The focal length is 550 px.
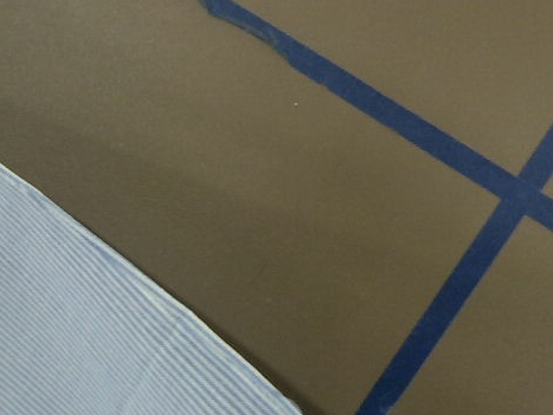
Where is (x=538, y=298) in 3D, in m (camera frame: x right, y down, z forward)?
(0.096, 0.034, 0.203)

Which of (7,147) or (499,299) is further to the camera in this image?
(7,147)

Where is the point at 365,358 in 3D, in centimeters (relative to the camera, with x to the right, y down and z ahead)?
(3.4, 5.7, 20.7)

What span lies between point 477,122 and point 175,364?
0.483ft

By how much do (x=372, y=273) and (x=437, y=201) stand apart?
0.037 metres

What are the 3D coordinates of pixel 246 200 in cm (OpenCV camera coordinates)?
(-1.2, -0.3, 21.8)

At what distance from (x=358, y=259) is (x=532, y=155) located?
76mm

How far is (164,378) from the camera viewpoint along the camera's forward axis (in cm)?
20.5

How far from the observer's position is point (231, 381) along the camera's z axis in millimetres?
200

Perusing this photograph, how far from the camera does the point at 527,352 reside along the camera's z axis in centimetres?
20.1

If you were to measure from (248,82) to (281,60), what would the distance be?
0.052 feet

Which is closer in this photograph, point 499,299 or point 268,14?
point 499,299

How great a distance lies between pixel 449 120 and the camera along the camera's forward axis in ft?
0.698

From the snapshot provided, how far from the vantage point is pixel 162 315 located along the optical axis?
212 mm

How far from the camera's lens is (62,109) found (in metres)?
0.231

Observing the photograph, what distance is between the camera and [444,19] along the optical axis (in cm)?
21.7

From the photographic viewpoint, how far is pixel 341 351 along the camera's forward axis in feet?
0.684

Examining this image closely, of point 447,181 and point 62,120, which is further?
point 62,120

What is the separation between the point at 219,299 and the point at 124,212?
53 millimetres

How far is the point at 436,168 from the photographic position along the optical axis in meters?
0.211

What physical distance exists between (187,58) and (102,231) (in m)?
0.080
